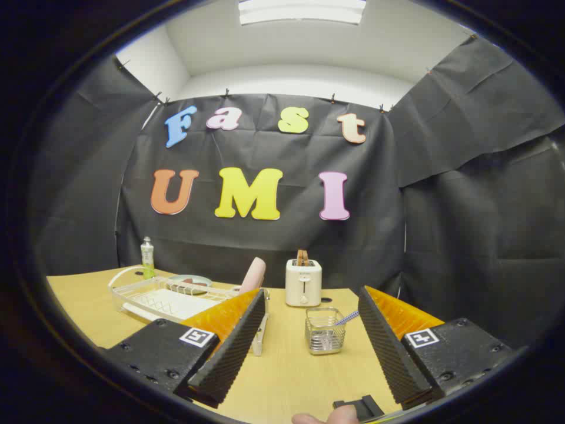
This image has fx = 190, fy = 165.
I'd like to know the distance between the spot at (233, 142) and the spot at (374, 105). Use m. As the crow flies, the spot at (233, 142) to the spot at (374, 105) is 1.064 meters.
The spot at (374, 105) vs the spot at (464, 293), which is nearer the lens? Checking the spot at (374, 105) against the spot at (464, 293), the one with less depth is the spot at (464, 293).
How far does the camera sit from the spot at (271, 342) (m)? From the viewpoint of this photo, the spot at (271, 342) is 0.325 meters away.
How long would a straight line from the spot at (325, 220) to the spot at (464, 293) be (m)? The segment joining the spot at (325, 220) and the spot at (464, 293) has a length of 0.795 meters.
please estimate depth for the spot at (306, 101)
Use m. The depth of the spot at (306, 101) is 1.075 meters.
